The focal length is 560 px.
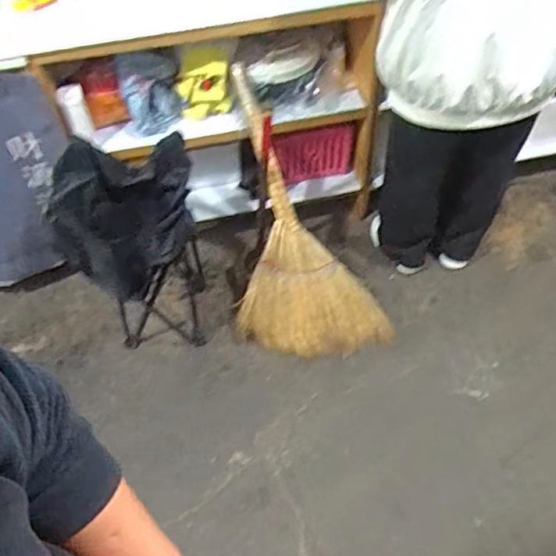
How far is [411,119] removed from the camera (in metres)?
1.417

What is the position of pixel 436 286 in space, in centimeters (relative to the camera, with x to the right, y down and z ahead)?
(51.4, 2.9, 183.0)

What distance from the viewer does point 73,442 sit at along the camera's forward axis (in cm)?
45.7

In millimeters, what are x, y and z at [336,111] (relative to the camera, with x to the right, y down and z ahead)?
(165, -474, 1599)

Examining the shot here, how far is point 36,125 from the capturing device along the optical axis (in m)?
1.333

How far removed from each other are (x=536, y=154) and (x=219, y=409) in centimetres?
140.6

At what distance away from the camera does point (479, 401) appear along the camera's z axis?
5.264 feet

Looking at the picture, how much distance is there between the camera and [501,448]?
60.43 inches

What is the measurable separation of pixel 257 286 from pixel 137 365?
0.441m

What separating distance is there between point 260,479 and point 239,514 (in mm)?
104

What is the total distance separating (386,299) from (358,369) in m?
0.357

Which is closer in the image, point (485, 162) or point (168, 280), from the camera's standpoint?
point (485, 162)

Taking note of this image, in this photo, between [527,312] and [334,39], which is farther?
[527,312]

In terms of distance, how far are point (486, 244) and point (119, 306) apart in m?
1.216

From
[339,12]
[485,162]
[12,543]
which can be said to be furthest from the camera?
[485,162]

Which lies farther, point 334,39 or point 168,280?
point 168,280

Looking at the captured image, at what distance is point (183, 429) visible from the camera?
1609mm

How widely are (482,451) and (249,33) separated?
4.086 feet

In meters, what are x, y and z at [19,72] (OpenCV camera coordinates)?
(-0.569, -0.452, 1.237)

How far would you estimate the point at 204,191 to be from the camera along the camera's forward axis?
72.68 inches

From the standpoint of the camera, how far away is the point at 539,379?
1.641 meters

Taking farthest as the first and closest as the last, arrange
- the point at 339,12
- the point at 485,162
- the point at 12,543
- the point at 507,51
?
the point at 485,162
the point at 339,12
the point at 507,51
the point at 12,543

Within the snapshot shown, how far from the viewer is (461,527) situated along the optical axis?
1391 millimetres
